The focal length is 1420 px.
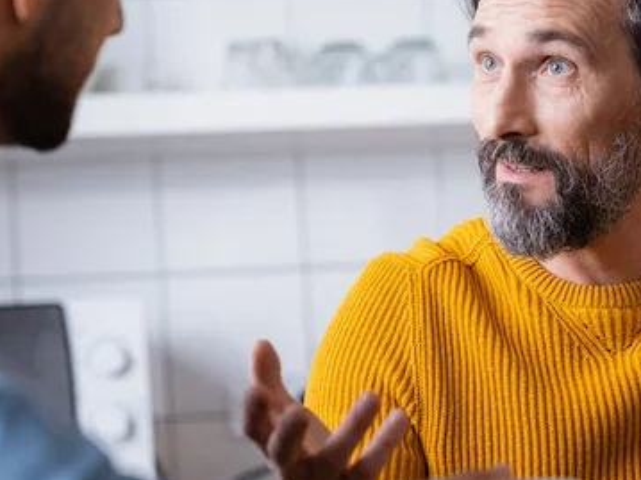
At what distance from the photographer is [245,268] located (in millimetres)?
2682

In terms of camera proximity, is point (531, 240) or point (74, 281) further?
point (74, 281)

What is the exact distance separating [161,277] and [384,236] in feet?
1.39

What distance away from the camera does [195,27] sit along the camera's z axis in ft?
8.93

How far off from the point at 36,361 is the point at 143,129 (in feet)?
1.42

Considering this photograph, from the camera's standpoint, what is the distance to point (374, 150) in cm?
271

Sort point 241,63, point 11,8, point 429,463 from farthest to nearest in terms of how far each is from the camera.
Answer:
1. point 241,63
2. point 429,463
3. point 11,8

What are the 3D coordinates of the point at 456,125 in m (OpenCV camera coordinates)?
(0.24, -0.20, 2.53)

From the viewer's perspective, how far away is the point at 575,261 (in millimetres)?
1504

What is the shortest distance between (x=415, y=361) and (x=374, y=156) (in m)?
1.31

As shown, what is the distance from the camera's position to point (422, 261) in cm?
151

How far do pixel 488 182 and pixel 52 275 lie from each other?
1383 mm

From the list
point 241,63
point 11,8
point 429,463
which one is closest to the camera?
point 11,8

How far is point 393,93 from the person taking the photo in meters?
2.48

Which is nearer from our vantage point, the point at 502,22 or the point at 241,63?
the point at 502,22

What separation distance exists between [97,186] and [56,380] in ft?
1.60

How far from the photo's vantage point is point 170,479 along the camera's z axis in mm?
2649

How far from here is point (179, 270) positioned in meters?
2.67

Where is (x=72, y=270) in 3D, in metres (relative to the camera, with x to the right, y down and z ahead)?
(-0.46, 0.06, 2.68)

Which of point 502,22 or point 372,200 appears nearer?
point 502,22

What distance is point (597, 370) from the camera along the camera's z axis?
142 centimetres

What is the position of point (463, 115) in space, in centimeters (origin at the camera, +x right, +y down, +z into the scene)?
(25, -22, 247)

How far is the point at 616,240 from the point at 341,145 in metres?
1.21
